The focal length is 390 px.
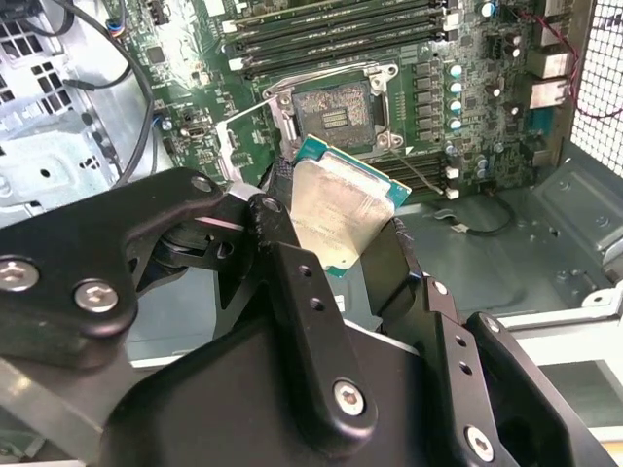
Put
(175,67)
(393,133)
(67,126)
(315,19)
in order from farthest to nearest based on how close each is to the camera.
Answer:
(393,133) > (175,67) > (315,19) > (67,126)

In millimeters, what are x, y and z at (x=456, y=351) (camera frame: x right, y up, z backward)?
(34, -28, -89)

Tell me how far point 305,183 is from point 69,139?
0.584ft

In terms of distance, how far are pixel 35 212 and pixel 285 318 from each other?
0.881ft

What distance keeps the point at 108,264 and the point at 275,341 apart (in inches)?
1.32

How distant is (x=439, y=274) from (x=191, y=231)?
8.58 inches

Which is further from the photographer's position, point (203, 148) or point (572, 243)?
point (203, 148)

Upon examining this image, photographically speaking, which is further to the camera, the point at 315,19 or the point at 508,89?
the point at 508,89

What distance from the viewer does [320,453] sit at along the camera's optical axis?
5.9 centimetres

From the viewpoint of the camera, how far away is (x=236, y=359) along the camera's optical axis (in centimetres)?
6.6

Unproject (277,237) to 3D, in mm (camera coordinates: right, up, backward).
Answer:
(-8, -2, -99)

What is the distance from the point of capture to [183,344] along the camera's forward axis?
25.5 centimetres

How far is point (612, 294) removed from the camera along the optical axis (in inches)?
8.28

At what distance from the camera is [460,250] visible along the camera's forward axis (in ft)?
0.968

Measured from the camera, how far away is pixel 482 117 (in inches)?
11.88

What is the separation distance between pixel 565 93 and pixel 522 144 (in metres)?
0.054

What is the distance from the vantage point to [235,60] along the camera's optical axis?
26.6 cm

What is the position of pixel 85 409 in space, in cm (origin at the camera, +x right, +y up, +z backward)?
(-3.3, -2.6, -5.5)

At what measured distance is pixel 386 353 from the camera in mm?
86

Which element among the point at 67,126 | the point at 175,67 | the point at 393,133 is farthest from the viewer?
the point at 393,133

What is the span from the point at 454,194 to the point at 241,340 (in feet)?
0.945

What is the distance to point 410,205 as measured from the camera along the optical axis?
349 millimetres

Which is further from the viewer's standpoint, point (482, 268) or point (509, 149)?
point (509, 149)
